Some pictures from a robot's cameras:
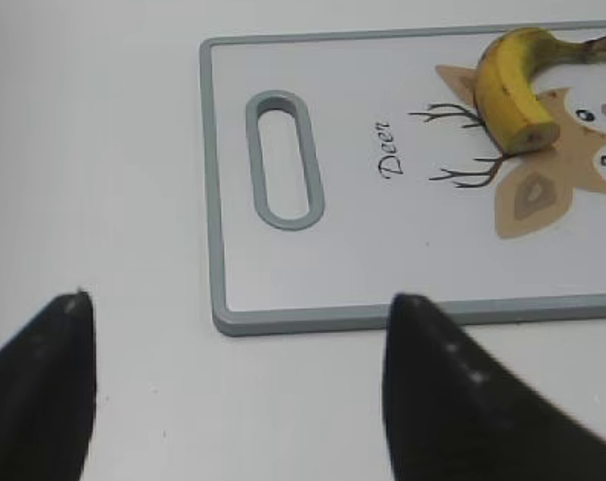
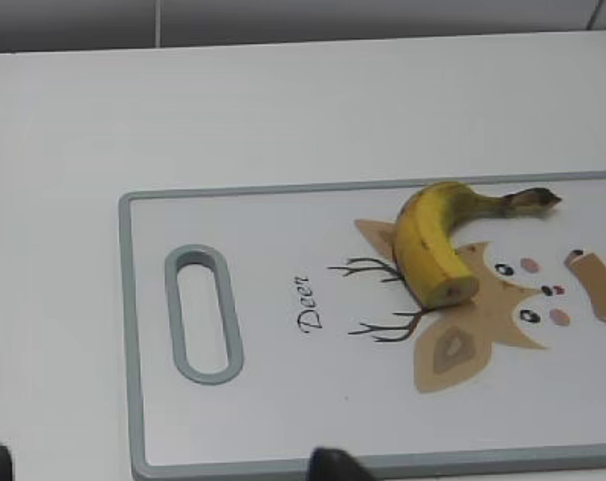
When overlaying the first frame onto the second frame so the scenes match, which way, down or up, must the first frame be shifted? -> down
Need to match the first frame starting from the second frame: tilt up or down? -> down
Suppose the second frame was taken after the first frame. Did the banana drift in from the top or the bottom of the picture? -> the top
